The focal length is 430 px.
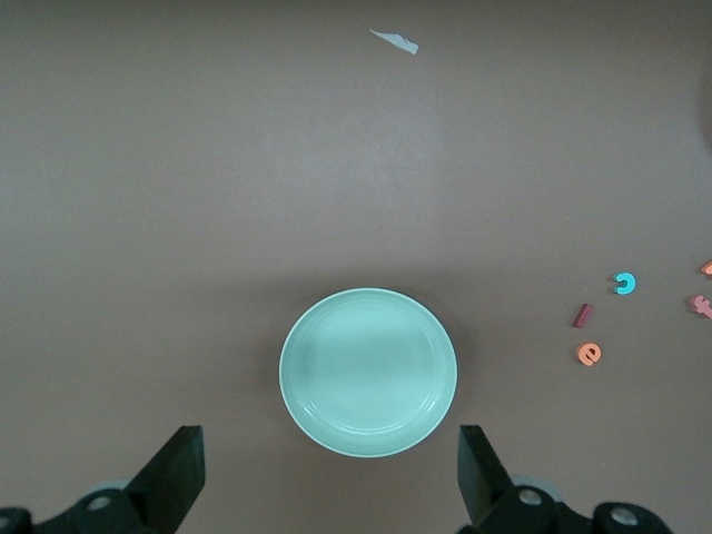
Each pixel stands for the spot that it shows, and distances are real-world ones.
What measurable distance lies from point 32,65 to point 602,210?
2.096 ft

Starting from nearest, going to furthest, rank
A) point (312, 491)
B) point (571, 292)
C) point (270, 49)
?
point (270, 49) → point (571, 292) → point (312, 491)

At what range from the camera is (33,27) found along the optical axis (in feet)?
1.48

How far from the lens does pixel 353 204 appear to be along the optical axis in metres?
0.48

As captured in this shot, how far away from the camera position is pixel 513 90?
46.1 centimetres

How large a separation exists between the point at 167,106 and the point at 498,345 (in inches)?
17.94

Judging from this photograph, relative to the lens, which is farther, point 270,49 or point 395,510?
point 395,510

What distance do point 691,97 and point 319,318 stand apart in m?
0.47

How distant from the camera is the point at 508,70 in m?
0.46

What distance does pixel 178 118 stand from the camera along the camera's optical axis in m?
0.46

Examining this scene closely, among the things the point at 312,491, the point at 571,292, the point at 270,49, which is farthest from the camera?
the point at 312,491

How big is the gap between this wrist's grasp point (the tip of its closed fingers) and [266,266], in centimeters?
34.2

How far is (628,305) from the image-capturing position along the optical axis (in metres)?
0.49

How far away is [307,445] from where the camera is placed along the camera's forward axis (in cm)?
51.5

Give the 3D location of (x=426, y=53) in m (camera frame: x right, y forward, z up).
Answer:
(0.072, 0.456, 0.232)

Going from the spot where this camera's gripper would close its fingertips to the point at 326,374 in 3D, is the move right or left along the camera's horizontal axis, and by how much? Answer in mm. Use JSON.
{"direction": "left", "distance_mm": 28}

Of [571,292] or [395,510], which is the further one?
[395,510]

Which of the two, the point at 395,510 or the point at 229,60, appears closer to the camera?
the point at 229,60

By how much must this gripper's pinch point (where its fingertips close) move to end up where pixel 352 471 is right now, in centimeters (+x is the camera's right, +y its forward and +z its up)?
(0.1, 35.5, -17.9)

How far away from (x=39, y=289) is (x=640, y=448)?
73.3 cm

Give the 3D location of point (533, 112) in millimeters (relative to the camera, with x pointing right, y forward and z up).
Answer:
(189, 464, 172)

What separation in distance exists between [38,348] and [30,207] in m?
0.16

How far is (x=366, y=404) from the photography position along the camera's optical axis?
501 mm

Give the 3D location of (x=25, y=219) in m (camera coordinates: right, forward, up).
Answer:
(-0.375, 0.479, 0.058)

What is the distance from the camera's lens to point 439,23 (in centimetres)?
45.2

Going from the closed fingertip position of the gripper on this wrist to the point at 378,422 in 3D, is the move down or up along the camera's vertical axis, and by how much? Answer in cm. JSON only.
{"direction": "down", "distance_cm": 11.3}

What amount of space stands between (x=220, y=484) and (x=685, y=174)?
2.121 ft
